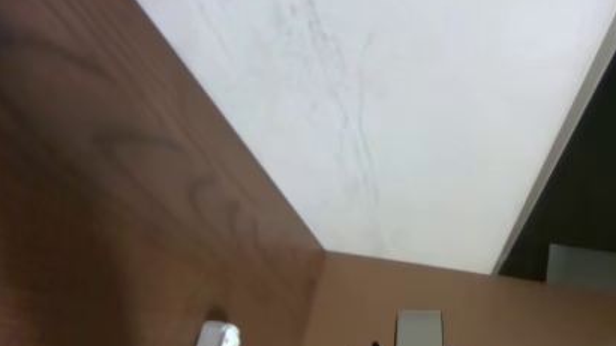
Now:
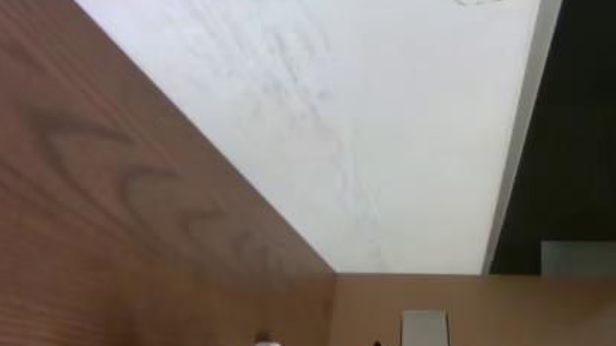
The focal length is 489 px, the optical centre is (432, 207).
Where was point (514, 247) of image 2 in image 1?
[534, 249]
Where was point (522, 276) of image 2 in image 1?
[535, 282]
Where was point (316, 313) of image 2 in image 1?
[295, 294]
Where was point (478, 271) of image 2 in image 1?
[489, 271]
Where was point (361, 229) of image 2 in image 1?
[360, 200]
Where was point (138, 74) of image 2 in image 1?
out of view
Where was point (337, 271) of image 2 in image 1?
[326, 249]
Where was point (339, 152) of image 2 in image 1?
[342, 80]
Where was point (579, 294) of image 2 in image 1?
[601, 312]
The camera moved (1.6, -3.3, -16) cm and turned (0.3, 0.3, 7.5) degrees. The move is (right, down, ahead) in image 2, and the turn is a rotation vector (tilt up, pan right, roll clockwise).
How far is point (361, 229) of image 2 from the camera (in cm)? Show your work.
Match in image 1: (360, 200)
Lens distortion: small
With the camera's turn undone = (360, 200) rotated by (-0.3, -0.3, -7.5) degrees = (357, 212)
Disparity in y = 212 − 229 = -17 px
Pixels from centre = 212 − 207 = 5 px
Depth = (focal length × move down − pixels from centre × move ahead) ÷ disparity = (489 × (-3.3) − 5 × (-16)) ÷ (-17) = (-1613.7 − (-80)) ÷ (-17) = -1533.7 ÷ (-17) = 90.2 cm
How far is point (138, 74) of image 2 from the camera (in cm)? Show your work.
Match in image 1: out of view, so can't triangulate
Depth ≈ 44.7 cm
